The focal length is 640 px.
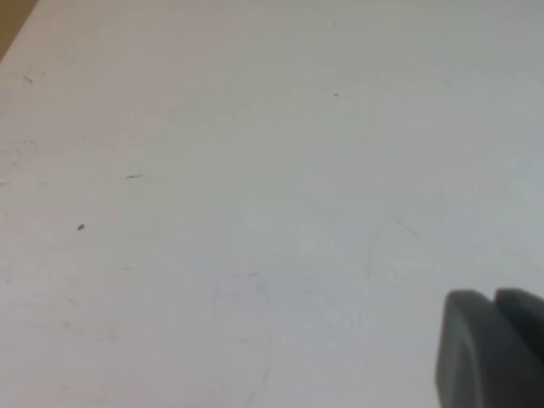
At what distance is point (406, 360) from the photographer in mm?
263

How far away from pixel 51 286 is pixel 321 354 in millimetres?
133

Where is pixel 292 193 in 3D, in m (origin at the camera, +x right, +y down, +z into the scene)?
(0.011, -0.006, 0.347)

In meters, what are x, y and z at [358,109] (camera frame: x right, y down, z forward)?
(0.054, -0.059, 0.407)

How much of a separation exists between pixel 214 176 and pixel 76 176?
0.268 ft

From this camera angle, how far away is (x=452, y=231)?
31.9 centimetres

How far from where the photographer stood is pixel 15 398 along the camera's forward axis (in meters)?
0.256

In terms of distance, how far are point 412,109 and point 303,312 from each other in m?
0.176

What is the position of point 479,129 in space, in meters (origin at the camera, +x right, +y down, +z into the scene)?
(0.120, -0.043, 0.383)

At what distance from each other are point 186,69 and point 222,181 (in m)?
0.134

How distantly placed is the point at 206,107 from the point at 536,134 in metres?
0.198

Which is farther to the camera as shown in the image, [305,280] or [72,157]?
[72,157]

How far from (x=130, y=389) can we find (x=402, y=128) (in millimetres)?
223

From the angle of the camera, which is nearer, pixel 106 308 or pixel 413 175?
pixel 106 308

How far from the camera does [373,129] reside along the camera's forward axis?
39.0cm

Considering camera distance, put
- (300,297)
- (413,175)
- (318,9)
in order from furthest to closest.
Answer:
(318,9) > (413,175) > (300,297)

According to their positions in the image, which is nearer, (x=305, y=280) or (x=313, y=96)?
(x=305, y=280)

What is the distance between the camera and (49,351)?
27.4cm

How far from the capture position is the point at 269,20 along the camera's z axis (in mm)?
512

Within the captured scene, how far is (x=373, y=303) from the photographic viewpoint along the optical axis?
0.286m

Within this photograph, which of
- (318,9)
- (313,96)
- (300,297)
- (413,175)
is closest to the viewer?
(300,297)

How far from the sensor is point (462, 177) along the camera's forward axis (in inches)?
13.81

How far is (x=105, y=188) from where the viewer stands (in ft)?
1.179
